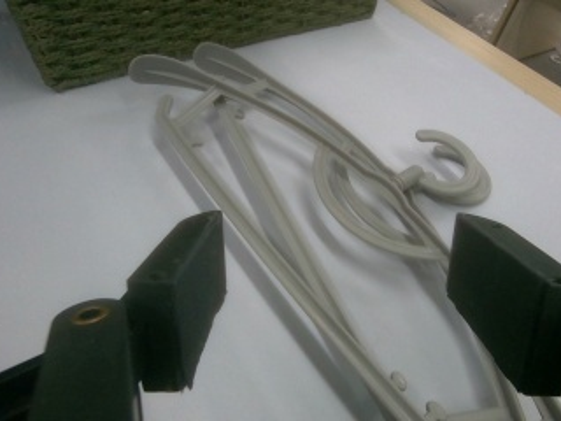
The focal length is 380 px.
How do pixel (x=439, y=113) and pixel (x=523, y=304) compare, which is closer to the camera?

Pixel (x=523, y=304).

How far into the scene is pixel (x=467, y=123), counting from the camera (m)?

0.354 m.

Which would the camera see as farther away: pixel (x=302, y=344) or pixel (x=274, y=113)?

Pixel (x=274, y=113).

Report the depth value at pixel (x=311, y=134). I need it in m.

0.318 m.

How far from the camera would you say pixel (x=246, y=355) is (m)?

0.212 m.

